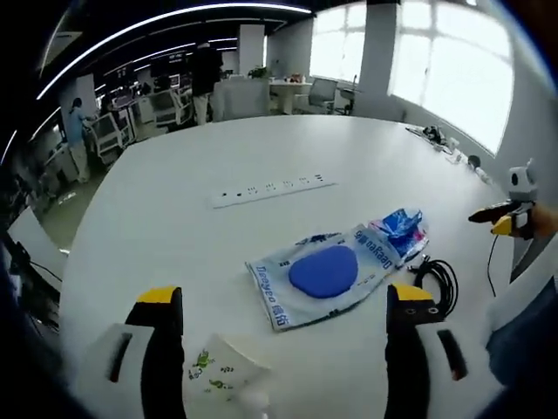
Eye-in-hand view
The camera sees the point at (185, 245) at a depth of 282 millimeters.
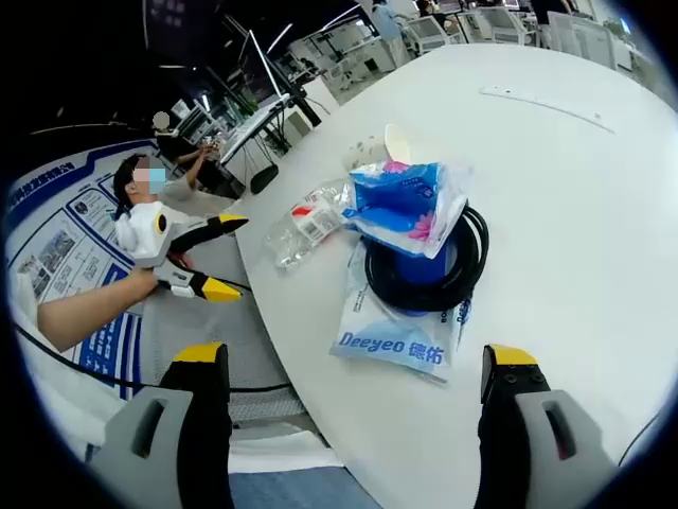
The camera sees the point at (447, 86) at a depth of 392 millimeters.
